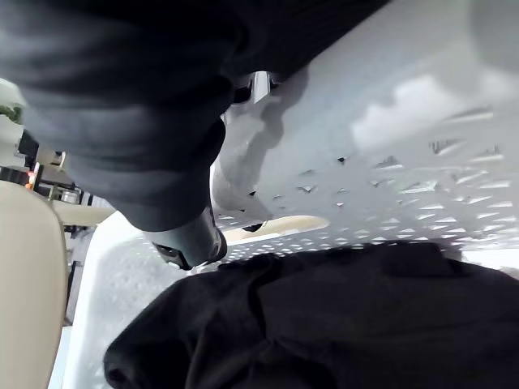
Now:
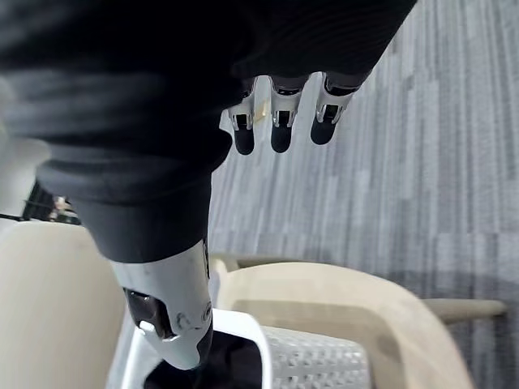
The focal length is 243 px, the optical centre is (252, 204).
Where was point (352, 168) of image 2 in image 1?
hidden
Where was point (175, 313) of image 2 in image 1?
on the gripper
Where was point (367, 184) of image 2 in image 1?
hidden
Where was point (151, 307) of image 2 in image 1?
on the gripper
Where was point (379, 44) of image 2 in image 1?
on the gripper
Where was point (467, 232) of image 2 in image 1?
hidden
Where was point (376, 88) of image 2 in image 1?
hidden
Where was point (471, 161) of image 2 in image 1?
hidden
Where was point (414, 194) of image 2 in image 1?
hidden
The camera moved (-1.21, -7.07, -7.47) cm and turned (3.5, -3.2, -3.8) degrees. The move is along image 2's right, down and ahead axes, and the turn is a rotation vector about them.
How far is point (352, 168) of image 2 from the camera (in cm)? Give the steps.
In image 1: hidden, so can't triangulate
Depth ≈ 81.7 cm
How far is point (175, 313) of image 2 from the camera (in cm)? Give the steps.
In image 1: it moves with the camera, so can't triangulate
Depth ≈ 6.9 cm
